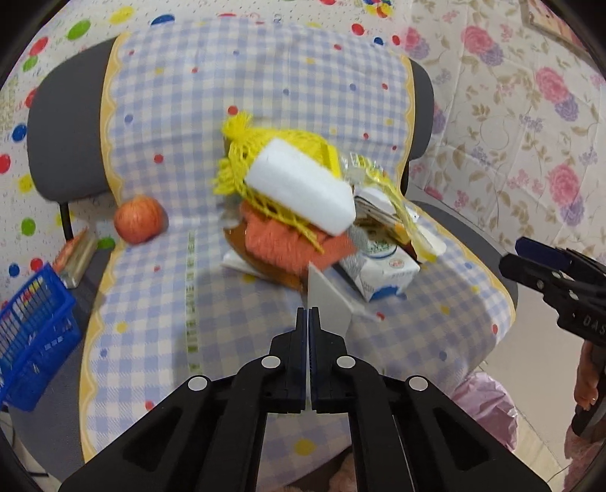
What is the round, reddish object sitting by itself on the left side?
An apple

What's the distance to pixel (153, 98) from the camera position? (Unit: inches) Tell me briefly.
Maybe 8 inches.

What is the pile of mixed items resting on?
The pile is resting on a blue and white checked cloth.

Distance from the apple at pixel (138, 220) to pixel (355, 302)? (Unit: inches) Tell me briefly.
About 12 inches.

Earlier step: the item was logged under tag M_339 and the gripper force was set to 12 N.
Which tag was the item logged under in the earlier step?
The item was logged under tag M_339.

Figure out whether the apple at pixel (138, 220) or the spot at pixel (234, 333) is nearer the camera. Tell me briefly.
That would be the spot at pixel (234, 333).

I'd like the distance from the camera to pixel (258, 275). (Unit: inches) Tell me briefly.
The depth is 9 inches.

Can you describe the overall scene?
A black gripper points toward a checked cloth with a scalloped yellow edge, laid over dark grey furniture. A heap of items sits on the cloth, including yellow netting, a white roll-like object and an orange-red cloth, with an apple off to one side. A blue plastic basket is at the left, another black gripper held by a hand is at the right, and the backdrop has colourful dots and a floral pattern.

